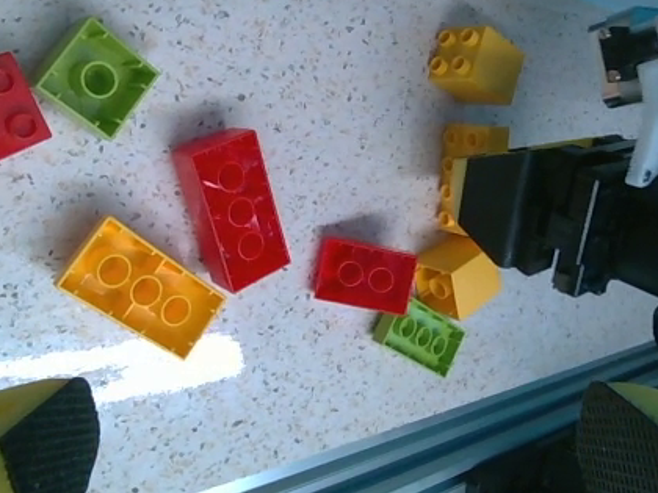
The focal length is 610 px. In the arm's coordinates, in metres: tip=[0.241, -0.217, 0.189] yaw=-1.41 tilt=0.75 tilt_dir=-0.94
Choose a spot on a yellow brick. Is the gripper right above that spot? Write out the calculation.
Yellow brick: pixel (141, 288)
Spot straight below the gripper: (38, 223)
Error right in the picture ≈ 0.031 m
Error up in the picture ≈ -0.026 m
Picture right, in the arm's axes = (cos(yaw), sin(yaw)) = (cos(-1.41), sin(-1.41)) = (0.160, -0.987)
Picture up, in the arm's axes = (-sin(yaw), cos(yaw)) = (0.987, 0.160)
Move = error right × picture right + error up × picture up = 0.031 × (0.160, -0.987) + (-0.026) × (0.987, 0.160) = (-0.021, -0.035) m
New position = tip + move = (0.241, -0.217) + (-0.021, -0.035) = (0.220, -0.252) m
Length of the move = √((-0.021)² + (-0.035)²) = 0.041 m
Lined up (within 0.02 m)? 0.041 ≥ 0.02, so no
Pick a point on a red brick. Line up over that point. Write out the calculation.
Red brick: pixel (232, 205)
Spot straight below the gripper: (38, 223)
Error right in the picture ≈ 0.070 m
Error up in the picture ≈ 0.002 m
Picture right, in the arm's axes = (cos(yaw), sin(yaw)) = (cos(-1.41), sin(-1.41)) = (0.160, -0.987)
Picture up, in the arm's axes = (-sin(yaw), cos(yaw)) = (0.987, 0.160)
Move = error right × picture right + error up × picture up = 0.070 × (0.160, -0.987) + 0.002 × (0.987, 0.160) = (0.013, -0.069) m
New position = tip + move = (0.241, -0.217) + (0.013, -0.069) = (0.254, -0.286) m
Length of the move = √(0.013² + (-0.069)²) = 0.070 m
Lined up before the move (within 0.02 m)? 0.070 ≥ 0.02, so no
